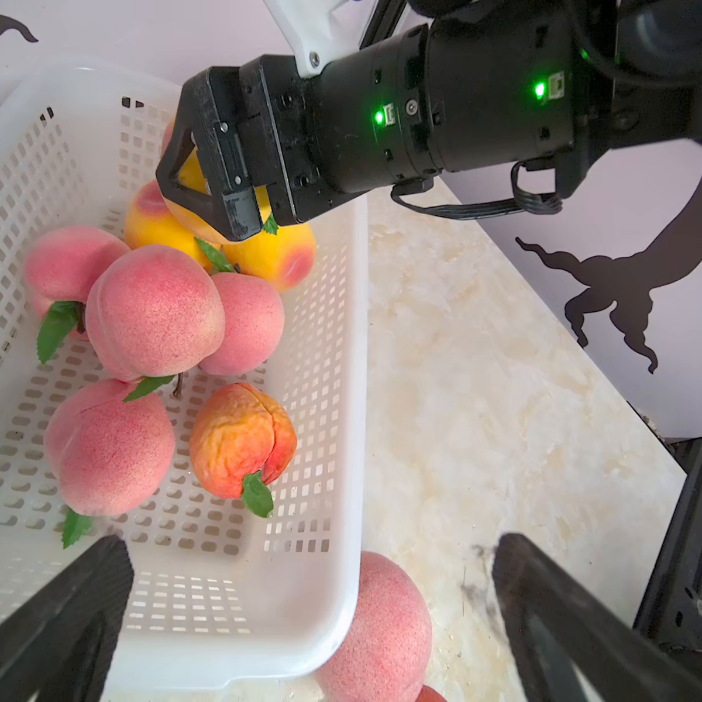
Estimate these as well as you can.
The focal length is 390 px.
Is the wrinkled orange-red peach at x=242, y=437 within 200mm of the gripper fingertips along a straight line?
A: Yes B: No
A
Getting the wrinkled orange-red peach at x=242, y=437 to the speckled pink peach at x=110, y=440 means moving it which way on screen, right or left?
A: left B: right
A
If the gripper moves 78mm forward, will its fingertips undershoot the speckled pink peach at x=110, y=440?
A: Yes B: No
A
